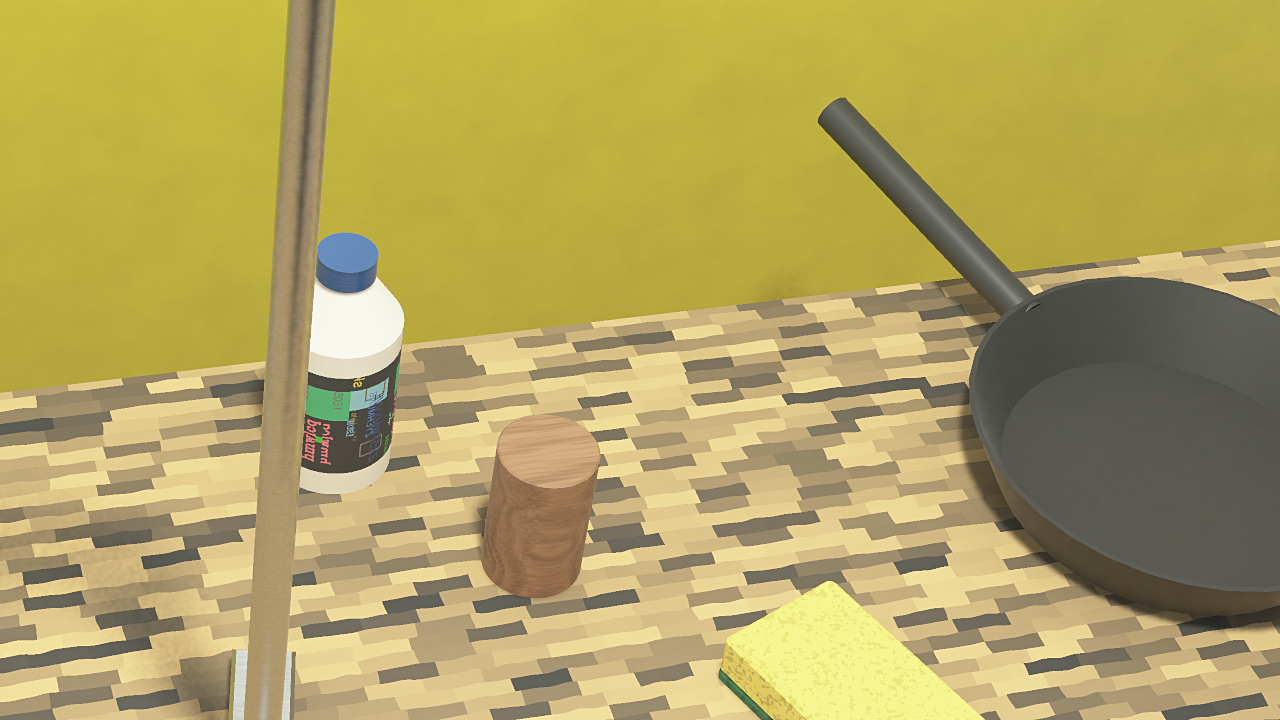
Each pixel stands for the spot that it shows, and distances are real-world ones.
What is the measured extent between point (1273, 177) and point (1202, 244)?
72 mm

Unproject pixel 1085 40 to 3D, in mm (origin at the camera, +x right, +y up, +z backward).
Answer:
(302, 217, -1828)

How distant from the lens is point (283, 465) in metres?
1.074

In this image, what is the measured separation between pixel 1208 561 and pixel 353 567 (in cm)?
45.0

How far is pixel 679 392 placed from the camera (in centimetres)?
146.8

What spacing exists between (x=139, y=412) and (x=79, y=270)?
1.017ft

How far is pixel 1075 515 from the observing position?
1.434 metres

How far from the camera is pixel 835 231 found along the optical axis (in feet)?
6.162

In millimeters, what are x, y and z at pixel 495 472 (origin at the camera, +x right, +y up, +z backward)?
(-70, -55, -1309)

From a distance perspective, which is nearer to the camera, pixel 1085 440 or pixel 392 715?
pixel 392 715

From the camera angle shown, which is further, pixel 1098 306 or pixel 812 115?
pixel 812 115

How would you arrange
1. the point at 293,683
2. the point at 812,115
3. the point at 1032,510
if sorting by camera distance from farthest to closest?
1. the point at 812,115
2. the point at 1032,510
3. the point at 293,683

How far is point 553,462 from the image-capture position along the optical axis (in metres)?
1.301

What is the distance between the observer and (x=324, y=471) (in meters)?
1.364

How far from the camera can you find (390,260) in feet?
5.783

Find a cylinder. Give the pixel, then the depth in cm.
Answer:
(539, 505), 129.7 cm

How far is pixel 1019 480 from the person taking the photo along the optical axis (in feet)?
4.751

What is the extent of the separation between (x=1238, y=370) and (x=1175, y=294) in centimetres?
5.6
